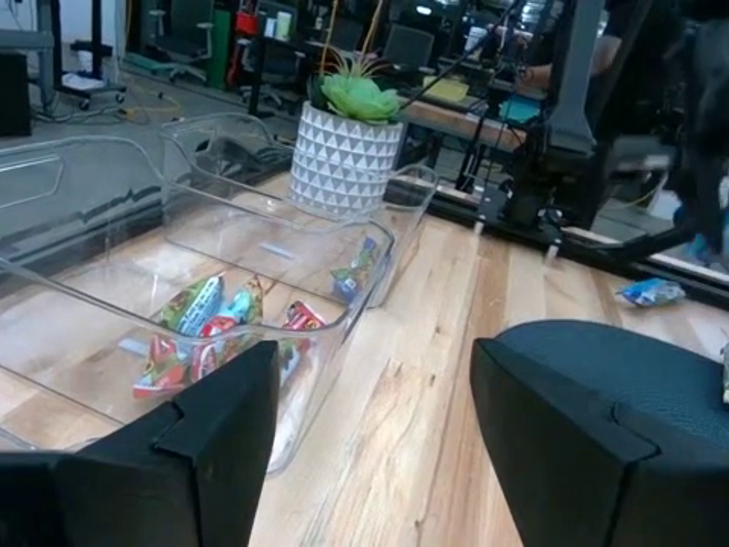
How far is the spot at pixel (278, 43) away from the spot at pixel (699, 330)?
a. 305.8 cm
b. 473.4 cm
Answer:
b
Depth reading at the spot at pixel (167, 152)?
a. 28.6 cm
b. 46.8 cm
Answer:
b
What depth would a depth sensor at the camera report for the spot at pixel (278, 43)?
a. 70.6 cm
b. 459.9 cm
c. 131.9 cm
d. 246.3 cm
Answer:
b
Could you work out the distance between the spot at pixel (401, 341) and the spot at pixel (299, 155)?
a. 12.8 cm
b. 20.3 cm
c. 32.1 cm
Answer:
c
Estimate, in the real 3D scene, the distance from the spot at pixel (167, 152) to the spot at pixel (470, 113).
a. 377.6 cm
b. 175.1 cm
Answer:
b
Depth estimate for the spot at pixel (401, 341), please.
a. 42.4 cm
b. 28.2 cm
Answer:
a
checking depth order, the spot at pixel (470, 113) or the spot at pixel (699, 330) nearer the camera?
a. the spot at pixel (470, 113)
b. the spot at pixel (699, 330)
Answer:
b
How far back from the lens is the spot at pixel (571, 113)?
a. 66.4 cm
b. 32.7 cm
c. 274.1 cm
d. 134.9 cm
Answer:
a
